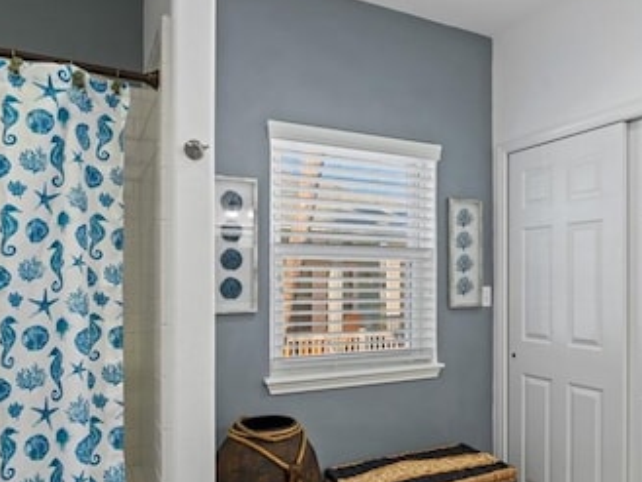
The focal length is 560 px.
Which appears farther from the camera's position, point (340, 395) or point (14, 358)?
point (340, 395)

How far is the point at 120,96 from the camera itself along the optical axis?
188 cm

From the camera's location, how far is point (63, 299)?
5.52 ft

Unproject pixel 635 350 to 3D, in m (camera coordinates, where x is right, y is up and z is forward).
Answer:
(1.39, -0.48, 2.24)

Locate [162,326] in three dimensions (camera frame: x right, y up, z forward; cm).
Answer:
(-45, -26, 175)

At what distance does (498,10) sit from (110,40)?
1816 millimetres

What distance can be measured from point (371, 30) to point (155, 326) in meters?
1.83

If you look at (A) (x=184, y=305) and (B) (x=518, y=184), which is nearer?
(A) (x=184, y=305)

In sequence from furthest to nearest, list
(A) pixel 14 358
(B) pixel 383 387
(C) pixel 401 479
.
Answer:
(B) pixel 383 387, (C) pixel 401 479, (A) pixel 14 358

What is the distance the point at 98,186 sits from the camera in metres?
1.81

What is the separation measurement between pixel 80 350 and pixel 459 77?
235 centimetres

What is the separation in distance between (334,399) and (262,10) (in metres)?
1.82

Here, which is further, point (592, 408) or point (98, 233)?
point (592, 408)

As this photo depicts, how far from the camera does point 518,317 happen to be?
9.48 feet

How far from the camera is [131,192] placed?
7.76 ft

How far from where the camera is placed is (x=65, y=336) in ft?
5.49

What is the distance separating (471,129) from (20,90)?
2.15 m

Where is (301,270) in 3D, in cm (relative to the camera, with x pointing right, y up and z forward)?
(-7, -15, 269)

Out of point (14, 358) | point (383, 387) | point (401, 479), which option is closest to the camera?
point (14, 358)

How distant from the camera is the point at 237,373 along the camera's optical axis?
2.53 m

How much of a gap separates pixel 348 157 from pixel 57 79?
1.37 meters

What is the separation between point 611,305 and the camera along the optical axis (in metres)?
2.32

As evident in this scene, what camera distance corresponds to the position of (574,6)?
2637 millimetres
